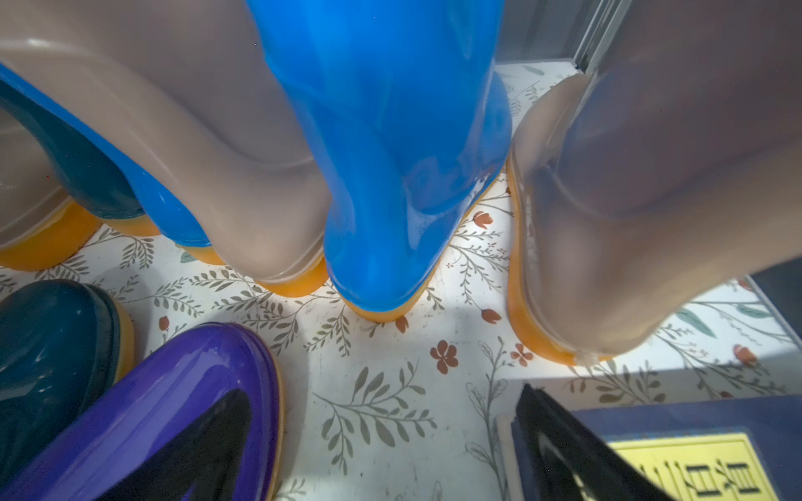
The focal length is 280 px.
The lateral offset of the glossy purple rubber boot at (x=179, y=435) from the gripper fingertips is 55 millimetres to the left.
The glossy purple rubber boot at (x=179, y=435) appears at a camera distance of 73 millimetres.
